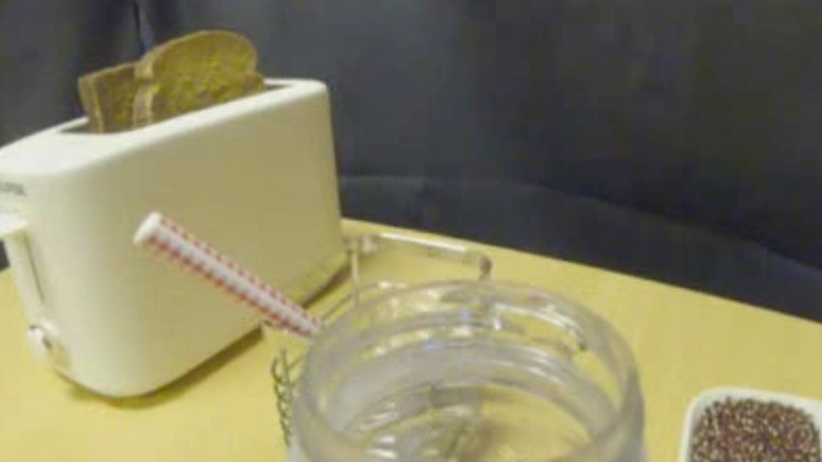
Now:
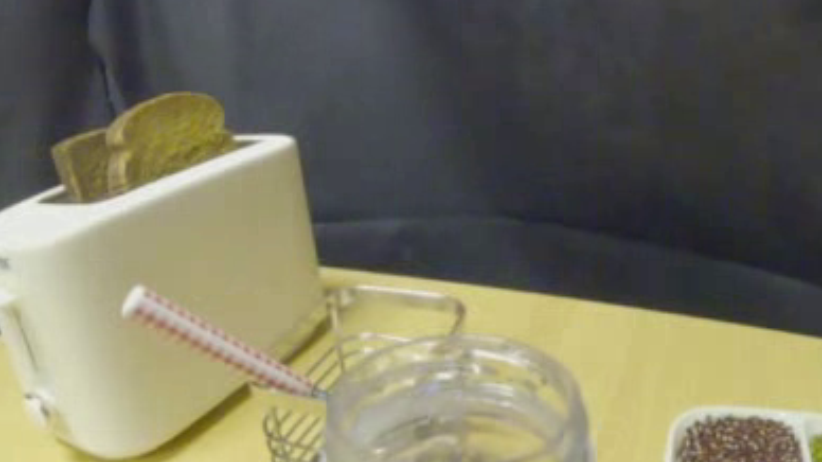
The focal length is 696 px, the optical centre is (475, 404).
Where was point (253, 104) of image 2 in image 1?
[286, 53]
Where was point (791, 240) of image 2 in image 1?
[820, 231]
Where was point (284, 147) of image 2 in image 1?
[315, 93]
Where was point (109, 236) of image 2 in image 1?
[128, 167]
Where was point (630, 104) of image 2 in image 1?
[671, 81]
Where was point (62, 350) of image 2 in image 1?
[71, 281]
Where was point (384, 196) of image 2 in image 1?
[411, 153]
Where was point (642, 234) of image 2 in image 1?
[670, 212]
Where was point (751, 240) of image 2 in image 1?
[779, 227]
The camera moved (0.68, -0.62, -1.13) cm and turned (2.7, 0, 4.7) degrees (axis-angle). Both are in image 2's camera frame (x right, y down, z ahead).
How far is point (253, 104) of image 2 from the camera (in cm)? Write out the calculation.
Same point in image 1: (286, 53)
Lens distortion: too large to triangulate
Estimated depth ~ 80.3 cm
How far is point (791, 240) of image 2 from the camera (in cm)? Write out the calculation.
Same point in image 1: (820, 231)
Lens distortion: too large to triangulate
Estimated depth ~ 59.4 cm
